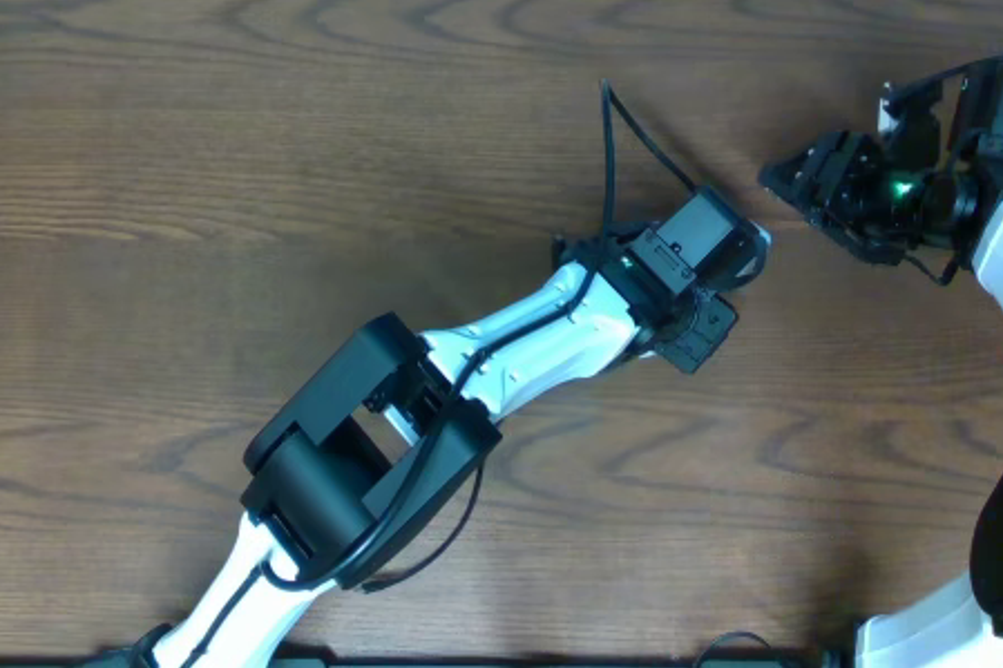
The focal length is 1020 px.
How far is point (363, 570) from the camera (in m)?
0.515
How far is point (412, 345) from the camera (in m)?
0.525
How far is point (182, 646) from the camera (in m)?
0.652
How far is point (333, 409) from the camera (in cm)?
52.5
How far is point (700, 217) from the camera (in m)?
0.708
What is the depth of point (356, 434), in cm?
55.0
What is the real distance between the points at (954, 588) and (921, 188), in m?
0.292
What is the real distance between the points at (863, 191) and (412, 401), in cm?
42.6
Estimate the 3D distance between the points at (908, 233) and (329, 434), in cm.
47.0
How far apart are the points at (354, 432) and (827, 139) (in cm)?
46.6
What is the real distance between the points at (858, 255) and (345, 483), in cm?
50.4
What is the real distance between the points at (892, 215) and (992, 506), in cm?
29.9
